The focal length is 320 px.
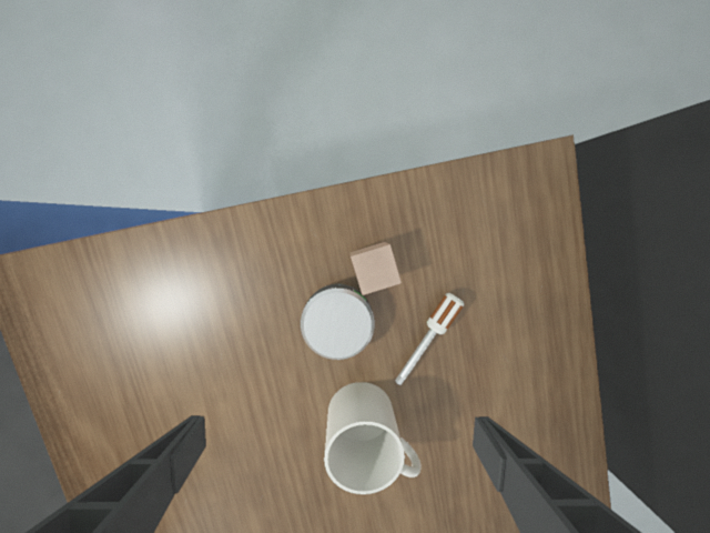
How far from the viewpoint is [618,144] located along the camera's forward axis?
1.769 feet

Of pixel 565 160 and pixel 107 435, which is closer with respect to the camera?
pixel 565 160

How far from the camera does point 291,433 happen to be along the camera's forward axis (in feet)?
1.378

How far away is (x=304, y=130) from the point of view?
1.254m

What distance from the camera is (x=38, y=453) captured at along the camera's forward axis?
0.501 meters

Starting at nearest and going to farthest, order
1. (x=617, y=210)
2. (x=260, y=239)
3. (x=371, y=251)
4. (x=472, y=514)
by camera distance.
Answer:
(x=371, y=251) → (x=260, y=239) → (x=472, y=514) → (x=617, y=210)

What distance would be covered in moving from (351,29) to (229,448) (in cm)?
138.7

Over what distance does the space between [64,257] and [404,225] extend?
0.403 metres

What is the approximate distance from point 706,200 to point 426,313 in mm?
407

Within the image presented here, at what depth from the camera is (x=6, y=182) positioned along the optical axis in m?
1.241

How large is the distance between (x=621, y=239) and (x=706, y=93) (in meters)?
1.347

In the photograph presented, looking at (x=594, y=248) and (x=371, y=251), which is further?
(x=594, y=248)

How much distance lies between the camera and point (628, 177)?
53.3cm

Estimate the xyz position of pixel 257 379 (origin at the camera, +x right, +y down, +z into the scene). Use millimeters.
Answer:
(-123, 143, 408)

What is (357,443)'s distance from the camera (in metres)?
0.417

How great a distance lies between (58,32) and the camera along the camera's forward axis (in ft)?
3.855

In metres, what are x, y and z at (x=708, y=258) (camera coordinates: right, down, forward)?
(0.484, -0.011, 0.440)
